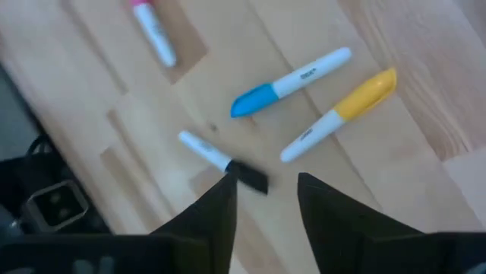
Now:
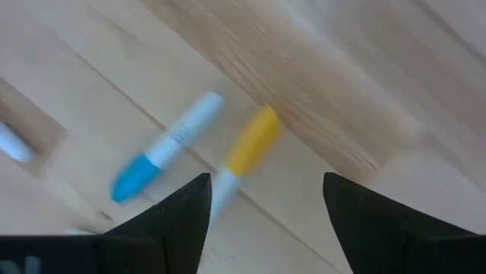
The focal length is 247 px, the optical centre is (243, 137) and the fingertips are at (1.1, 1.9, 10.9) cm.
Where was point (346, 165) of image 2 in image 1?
[438, 138]
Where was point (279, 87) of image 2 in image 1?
[404, 56]
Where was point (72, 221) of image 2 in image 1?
[185, 124]
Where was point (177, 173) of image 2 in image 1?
[286, 108]
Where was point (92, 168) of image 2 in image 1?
[217, 87]
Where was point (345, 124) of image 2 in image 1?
[453, 102]
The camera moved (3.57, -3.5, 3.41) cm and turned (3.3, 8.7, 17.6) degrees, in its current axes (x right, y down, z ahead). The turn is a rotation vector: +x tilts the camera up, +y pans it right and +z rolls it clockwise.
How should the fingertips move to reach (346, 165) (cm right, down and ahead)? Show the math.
In image 1: (438, 138)
Lens distortion: small
Without the rotation = (438, 138) rotated by (-3.3, -8.7, -17.6) degrees = (377, 103)
Shift in y = 103 - 165 = -62 px
Pixels from centre = 103 - 137 = -34 px
Depth = (focal length × move down - pixels from centre × move ahead) / shift = (247 × (-3.5) - (-34) × 3.41) / (-62) = (-864.5 - (-115.94)) / (-62) = -748.56 / (-62) = 12.1 cm
Right of the camera = (x - centre x) × depth / focal length = (346 - 243) × 12.1 / 247 = 5.0 cm
Down from the camera = (y - centre y) × depth / focal length = (165 - 137) × 12.1 / 247 = 1.4 cm
Offset = (right, down, depth) - fingertips = (5.0, 1.4, 12.1) - (1.1, 1.9, 10.9) = (3.9, -0.5, 1.2) cm
Would the fingertips close on that exact spot? maybe
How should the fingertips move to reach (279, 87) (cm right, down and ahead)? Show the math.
In image 1: (404, 56)
Lens distortion: small
Without the rotation = (404, 56) rotated by (-3.3, -8.7, -17.6) degrees = (327, 41)
Shift in x = 327 - 279 = 48 px
Pixels from centre = 327 - 243 = 84 px
Depth = (focal length × move right - pixels from centre × move ahead) / shift = (247 × 3.57 - 84 × 3.41) / 48 = (881.79 - 286.44) / 48 = 595.35 / 48 = 12.4 cm
Right of the camera = (x - centre x) × depth / focal length = (279 - 243) × 12.4 / 247 = 1.8 cm
Down from the camera = (y - centre y) × depth / focal length = (87 - 137) × 12.4 / 247 = -2.5 cm
Offset = (right, down, depth) - fingertips = (1.8, -2.5, 12.4) - (1.1, 1.9, 10.9) = (0.7, -4.4, 1.5) cm
Would the fingertips close on that exact spot? no
